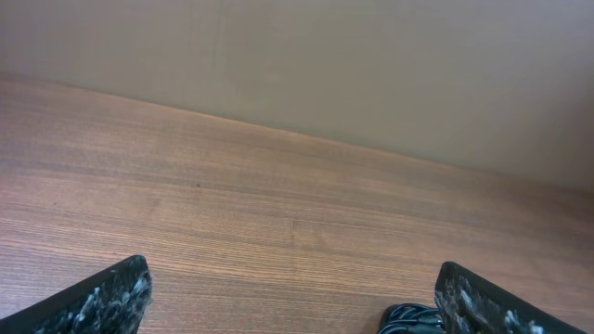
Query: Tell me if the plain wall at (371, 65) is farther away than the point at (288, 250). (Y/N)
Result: Y
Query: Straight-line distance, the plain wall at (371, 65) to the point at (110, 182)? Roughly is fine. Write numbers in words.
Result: Forty-nine centimetres
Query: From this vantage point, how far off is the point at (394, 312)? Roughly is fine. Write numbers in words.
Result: Twenty-nine centimetres
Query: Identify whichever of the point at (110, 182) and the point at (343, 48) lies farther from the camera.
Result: The point at (343, 48)
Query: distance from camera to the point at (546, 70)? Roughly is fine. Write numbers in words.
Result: Sixty-three centimetres
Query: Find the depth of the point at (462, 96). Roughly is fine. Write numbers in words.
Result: Sixty-four centimetres
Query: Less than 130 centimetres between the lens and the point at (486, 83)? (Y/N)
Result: Y
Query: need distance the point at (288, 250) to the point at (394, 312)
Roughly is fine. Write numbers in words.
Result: Thirteen centimetres
